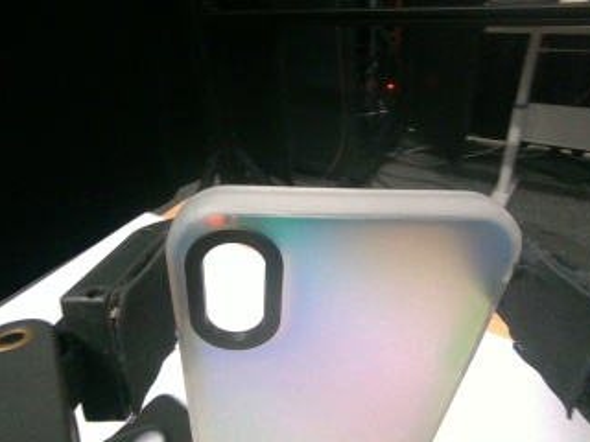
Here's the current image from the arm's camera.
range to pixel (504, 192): 5 feet
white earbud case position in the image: No white earbud case visible
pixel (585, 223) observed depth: 5 feet
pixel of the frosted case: (369, 367)
